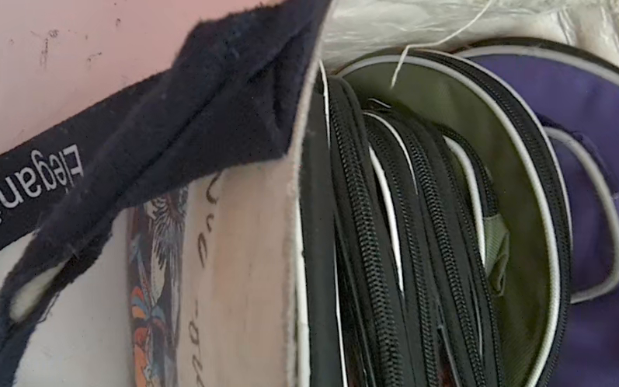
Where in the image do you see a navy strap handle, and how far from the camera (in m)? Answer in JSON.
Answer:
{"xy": [32, 196], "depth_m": 0.227}

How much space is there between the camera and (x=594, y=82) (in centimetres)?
24.0

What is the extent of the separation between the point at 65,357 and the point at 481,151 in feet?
0.729

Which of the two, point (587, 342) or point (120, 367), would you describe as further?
point (120, 367)

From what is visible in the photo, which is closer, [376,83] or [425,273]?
[425,273]

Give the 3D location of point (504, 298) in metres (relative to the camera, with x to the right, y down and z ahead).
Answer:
(0.088, 0.044, 0.249)

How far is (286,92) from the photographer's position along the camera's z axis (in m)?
0.105

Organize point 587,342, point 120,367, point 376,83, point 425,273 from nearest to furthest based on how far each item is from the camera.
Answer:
point 425,273 → point 376,83 → point 587,342 → point 120,367

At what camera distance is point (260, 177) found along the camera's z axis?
112mm

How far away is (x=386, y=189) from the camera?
19.7 centimetres

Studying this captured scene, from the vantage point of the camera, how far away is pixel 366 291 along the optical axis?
0.180 metres

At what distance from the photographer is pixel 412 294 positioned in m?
0.196

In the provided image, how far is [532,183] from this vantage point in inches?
9.25

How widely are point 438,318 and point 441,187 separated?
49 millimetres

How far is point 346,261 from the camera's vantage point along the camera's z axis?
18.1cm

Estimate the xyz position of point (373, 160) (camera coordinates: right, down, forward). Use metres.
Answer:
(0.024, -0.013, 0.199)

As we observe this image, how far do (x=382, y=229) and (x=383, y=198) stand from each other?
0.015m

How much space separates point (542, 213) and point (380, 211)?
88 millimetres
